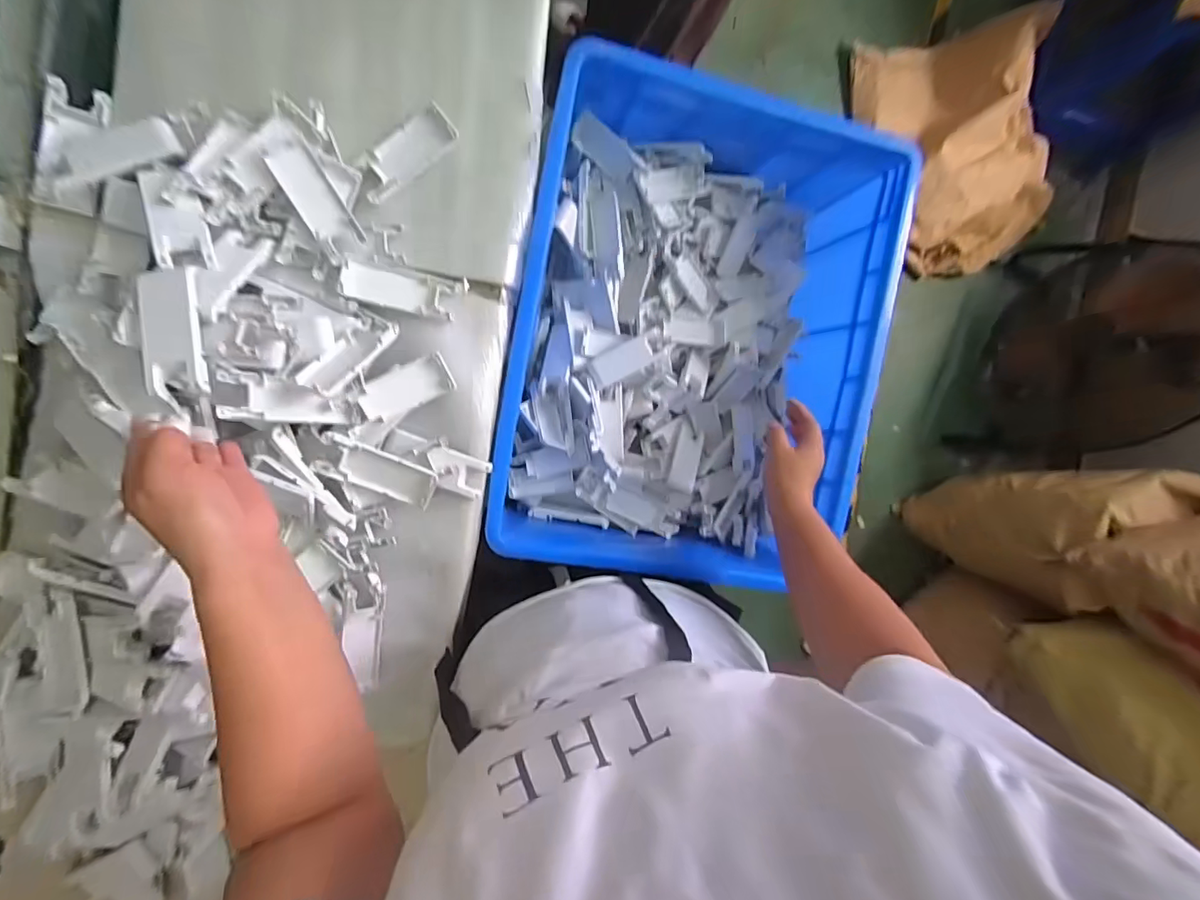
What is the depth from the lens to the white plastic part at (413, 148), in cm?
48.5
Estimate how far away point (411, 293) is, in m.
0.48
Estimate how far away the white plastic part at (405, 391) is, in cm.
48.1
